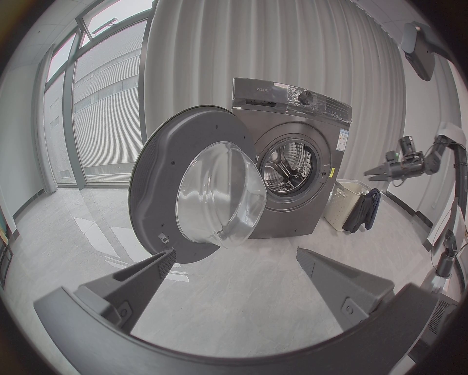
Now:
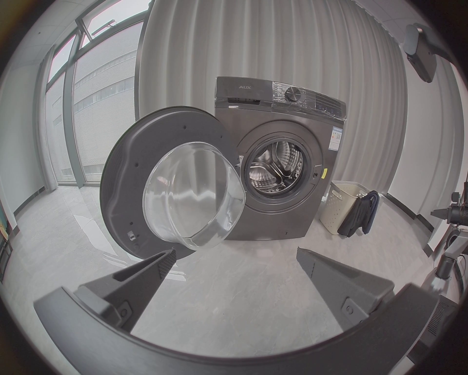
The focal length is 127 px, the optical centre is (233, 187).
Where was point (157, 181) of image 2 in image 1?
[190, 180]
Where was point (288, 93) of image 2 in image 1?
[301, 97]
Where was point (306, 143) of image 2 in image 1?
[316, 144]
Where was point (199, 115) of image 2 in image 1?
[228, 115]
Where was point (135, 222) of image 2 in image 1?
[166, 224]
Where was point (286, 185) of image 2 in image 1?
[293, 184]
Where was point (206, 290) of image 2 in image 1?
[223, 289]
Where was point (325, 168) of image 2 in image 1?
[333, 168]
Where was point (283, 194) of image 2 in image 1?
[293, 193]
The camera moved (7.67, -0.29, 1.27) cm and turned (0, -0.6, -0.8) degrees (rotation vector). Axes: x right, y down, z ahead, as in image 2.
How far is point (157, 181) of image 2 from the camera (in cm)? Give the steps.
In image 1: (190, 180)
Lens distortion: too large to triangulate
Depth by eye ≈ 23.8 cm
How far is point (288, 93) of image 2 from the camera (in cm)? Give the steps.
In image 1: (301, 97)
Lens distortion: too large to triangulate
Depth by eye ≈ 39.7 cm
